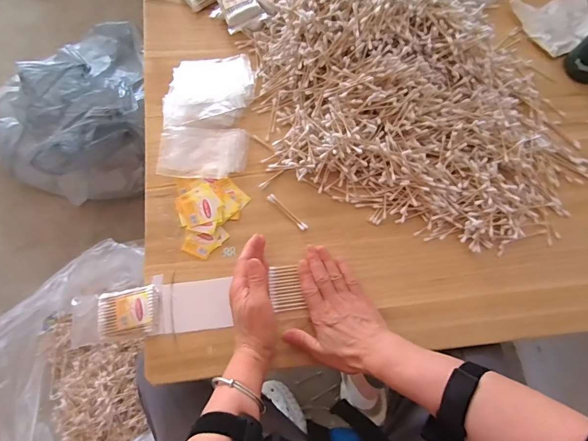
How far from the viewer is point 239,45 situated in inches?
23.83

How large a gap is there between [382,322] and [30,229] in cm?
100.7

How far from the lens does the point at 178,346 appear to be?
45.0 cm

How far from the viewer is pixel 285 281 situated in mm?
484

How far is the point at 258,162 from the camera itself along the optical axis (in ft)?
1.786

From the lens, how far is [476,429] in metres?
0.329

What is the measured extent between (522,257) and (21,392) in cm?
97.9

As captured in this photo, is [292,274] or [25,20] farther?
[25,20]

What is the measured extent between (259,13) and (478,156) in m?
0.399

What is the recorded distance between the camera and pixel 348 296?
0.466 m

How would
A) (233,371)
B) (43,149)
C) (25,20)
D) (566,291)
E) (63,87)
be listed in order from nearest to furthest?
(233,371)
(566,291)
(43,149)
(63,87)
(25,20)

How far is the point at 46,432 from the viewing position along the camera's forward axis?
2.349 feet

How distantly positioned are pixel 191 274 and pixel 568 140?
1.839ft

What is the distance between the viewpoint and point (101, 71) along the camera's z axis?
0.998 metres

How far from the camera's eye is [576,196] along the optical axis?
528 millimetres

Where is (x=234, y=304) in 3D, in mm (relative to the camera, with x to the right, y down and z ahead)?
(-66, 92, 407)

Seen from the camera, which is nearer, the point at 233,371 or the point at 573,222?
the point at 233,371

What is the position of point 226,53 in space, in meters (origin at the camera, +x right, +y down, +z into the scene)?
(-0.112, -0.269, 0.605)

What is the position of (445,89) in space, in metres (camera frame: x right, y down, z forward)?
(0.214, -0.186, 0.549)

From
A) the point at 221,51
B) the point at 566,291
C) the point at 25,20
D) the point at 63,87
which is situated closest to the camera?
the point at 566,291

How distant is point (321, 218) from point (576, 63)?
439 mm

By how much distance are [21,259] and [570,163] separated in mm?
1241

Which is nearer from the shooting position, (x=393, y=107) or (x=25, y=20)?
(x=393, y=107)
